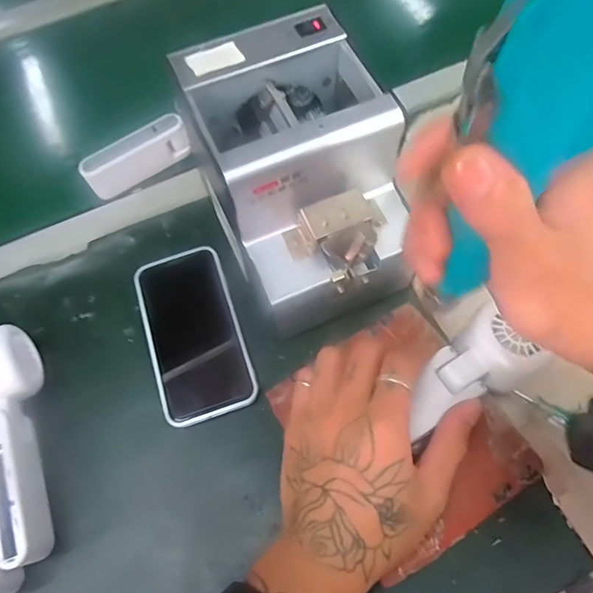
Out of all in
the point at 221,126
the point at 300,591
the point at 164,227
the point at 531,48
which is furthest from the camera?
the point at 164,227

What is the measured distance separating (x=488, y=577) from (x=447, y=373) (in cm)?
13.9

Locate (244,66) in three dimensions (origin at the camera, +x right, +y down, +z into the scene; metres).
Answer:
(-0.036, -0.157, 0.329)

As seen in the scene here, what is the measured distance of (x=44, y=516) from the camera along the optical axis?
0.34 metres

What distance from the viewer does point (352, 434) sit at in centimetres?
26.9

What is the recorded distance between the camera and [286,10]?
0.64 metres

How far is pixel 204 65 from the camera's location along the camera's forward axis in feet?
1.07

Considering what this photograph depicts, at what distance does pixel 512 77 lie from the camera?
154 mm

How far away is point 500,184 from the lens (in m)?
0.18

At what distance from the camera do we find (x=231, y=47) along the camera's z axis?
0.33 metres

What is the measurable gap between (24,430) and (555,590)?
384 mm

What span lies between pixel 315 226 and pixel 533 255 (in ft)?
0.51

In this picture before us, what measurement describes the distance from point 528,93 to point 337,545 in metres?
0.23

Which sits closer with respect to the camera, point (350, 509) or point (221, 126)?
point (350, 509)

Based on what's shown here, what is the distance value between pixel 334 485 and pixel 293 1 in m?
0.61

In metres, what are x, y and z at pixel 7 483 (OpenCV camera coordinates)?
(-0.193, 0.125, 0.319)

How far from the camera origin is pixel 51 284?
1.379 ft

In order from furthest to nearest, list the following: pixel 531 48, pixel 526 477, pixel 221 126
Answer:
pixel 221 126 > pixel 526 477 > pixel 531 48

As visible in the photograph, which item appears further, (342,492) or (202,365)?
(202,365)

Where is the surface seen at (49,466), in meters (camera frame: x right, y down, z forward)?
(-0.185, 0.127, 0.357)

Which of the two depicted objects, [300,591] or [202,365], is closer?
[300,591]

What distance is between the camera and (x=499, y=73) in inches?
6.10

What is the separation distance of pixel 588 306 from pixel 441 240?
0.07 metres
